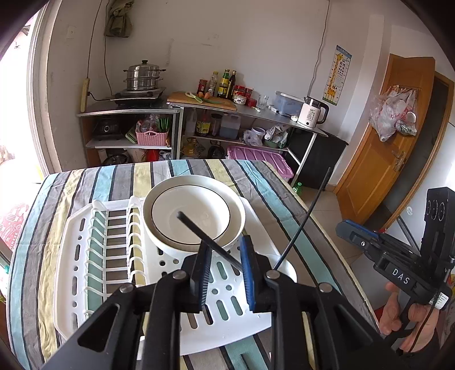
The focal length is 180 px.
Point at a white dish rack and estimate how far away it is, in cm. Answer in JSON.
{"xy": [106, 233], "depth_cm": 25.9}
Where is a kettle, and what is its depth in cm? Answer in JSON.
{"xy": [310, 111], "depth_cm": 105.3}
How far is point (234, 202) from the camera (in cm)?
28.2
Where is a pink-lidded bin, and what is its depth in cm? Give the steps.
Position in the image: (236, 152)
Endpoints: (228, 146), (290, 169)
Size in the image = sqrt((290 - 228)^2 + (169 - 146)^2) = 66 px
Physical size ≈ 57.4 cm
Distance = focal length * physical size / size in the image = 180 * 57.4 / 66 = 156.5 cm
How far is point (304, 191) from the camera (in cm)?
180.5
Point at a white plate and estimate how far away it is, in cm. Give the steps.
Position in the image: (204, 207)
Endpoints: (151, 212), (229, 217)
Size in the image = sqrt((229 - 151)^2 + (217 - 212)^2) = 78 px
Physical size ≈ 11.6 cm
Distance = focal length * physical size / size in the image = 180 * 11.6 / 78 = 26.8 cm
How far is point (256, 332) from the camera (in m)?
0.184
